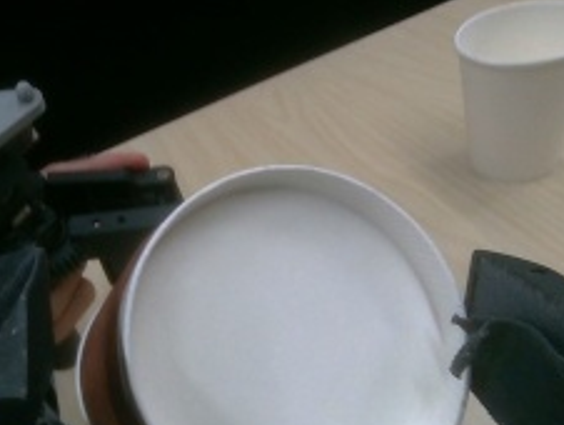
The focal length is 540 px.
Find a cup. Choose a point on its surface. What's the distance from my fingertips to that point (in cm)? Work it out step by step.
Where the fingertips would meet: at (246, 271), depth ≈ 11.2 cm
Cup: at (530, 41), depth ≈ 33.4 cm
Forward = object depth − fingertip depth = 33.4 − 11.2 = 22.2 cm
Right of the fingertips ≈ 19.4 cm
Down from the fingertips ≈ -12.9 cm
Distance = √(forward² + right² + down²) = √(22.2² + 19.4² + (-12.9)²) = 32.2 cm
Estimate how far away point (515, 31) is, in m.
0.335
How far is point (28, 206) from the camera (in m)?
0.206
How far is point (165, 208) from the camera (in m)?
0.217
